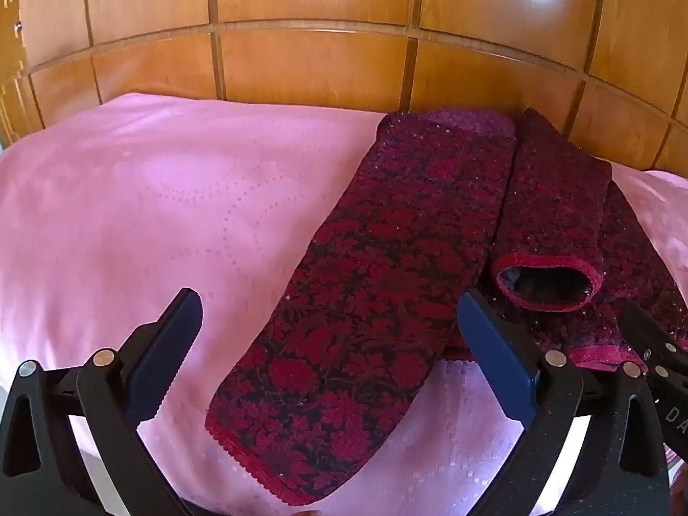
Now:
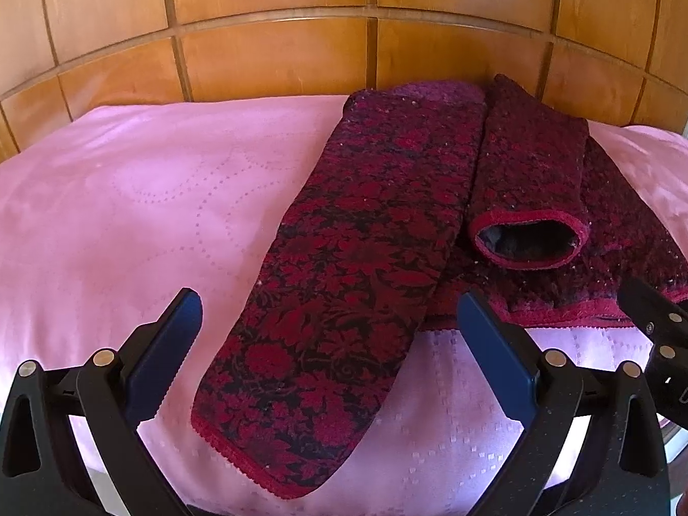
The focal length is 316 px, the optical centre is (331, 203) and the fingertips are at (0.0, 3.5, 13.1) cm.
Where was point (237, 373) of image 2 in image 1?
[259, 384]
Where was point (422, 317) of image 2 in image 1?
[442, 348]
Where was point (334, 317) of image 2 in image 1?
[360, 341]
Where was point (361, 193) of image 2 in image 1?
[393, 221]
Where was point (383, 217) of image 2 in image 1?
[413, 248]
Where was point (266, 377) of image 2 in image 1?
[289, 391]
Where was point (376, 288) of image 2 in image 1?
[403, 318]
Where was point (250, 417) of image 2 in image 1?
[269, 427]
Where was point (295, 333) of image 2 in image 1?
[321, 352]
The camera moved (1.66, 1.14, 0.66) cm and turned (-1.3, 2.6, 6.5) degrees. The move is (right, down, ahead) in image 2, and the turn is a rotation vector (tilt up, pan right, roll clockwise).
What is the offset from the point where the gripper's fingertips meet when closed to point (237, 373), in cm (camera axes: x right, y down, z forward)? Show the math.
Same point in image 1: (259, 384)
Lens distortion: too large to triangulate
Estimated depth ≈ 15.8 cm
Right of the camera ≈ -5.5 cm
Down from the camera ≈ 9.9 cm
Offset = (right, down, depth) - fingertips = (-5.5, 9.9, 15.8) - (0.0, 3.5, 13.1) = (-5.5, 6.4, 2.7) cm
Would closing now pinch that exact spot? no
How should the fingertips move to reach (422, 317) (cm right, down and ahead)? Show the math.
Same point in image 1: (442, 348)
Lens distortion: too large to triangulate
Estimated depth ≈ 17.5 cm
Right of the camera ≈ 5.4 cm
Down from the camera ≈ 6.8 cm
Offset = (right, down, depth) - fingertips = (5.4, 6.8, 17.5) - (0.0, 3.5, 13.1) = (5.4, 3.3, 4.4) cm
Would closing now pinch that exact spot? no
